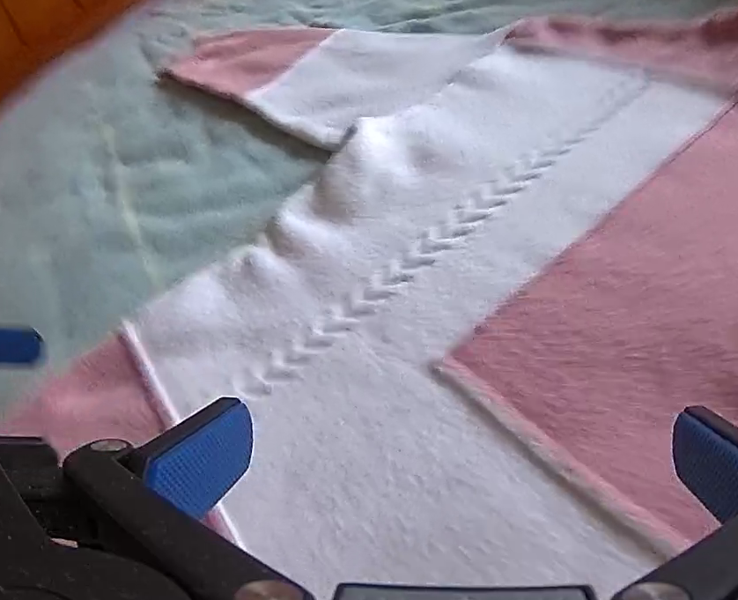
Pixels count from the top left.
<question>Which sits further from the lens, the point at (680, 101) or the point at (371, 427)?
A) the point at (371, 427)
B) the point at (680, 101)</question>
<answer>B)</answer>
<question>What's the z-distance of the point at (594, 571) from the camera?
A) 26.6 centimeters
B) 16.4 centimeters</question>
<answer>B)</answer>
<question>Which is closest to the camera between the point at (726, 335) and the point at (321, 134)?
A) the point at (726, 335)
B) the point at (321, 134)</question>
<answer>A)</answer>
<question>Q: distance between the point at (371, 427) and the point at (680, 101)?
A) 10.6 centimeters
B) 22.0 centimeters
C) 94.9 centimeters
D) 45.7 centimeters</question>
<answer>B)</answer>
